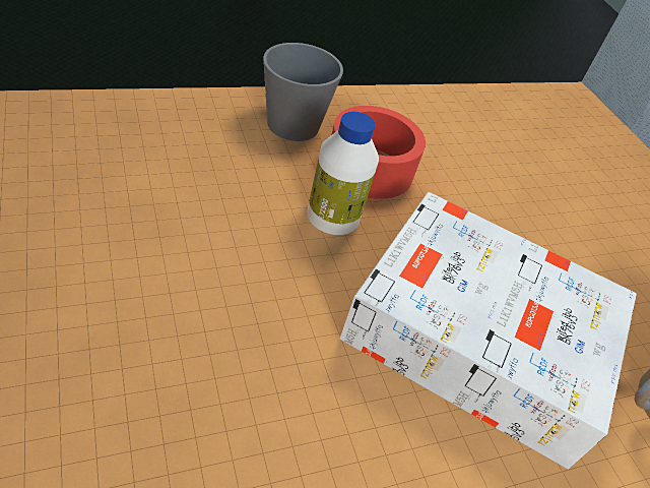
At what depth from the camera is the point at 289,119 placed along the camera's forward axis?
2.106ft

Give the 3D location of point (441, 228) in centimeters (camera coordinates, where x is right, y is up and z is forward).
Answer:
(10.1, 1.4, 52.2)

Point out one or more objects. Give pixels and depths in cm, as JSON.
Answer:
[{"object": "bottle", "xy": [343, 176], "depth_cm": 52.5}, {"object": "box", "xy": [497, 328], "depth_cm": 45.5}, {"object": "cup", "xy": [297, 100], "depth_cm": 61.9}]

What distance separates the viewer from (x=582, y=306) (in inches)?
19.20

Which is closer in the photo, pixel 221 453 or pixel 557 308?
pixel 221 453

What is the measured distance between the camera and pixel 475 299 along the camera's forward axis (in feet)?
1.547

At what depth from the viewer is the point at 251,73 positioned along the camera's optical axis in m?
2.509

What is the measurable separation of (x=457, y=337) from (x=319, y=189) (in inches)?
7.51

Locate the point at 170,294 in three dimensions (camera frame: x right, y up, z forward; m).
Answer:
(-0.128, -0.041, 0.494)

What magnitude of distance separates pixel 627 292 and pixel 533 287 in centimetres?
8.7

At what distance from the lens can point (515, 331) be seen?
1.496ft

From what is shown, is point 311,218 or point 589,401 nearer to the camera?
point 589,401

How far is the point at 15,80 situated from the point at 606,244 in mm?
2192

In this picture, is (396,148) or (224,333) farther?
(396,148)

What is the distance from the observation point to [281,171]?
628mm

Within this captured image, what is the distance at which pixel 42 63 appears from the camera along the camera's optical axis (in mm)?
2292

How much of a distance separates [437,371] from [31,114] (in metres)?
0.480

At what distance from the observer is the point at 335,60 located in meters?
0.650
